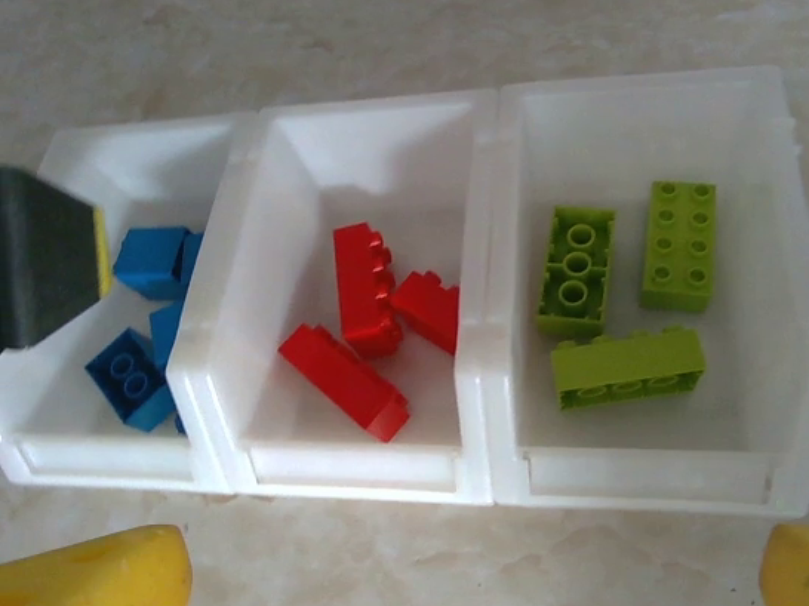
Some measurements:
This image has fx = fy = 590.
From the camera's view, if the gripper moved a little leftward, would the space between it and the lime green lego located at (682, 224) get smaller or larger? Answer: larger
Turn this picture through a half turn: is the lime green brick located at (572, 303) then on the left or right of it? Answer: left
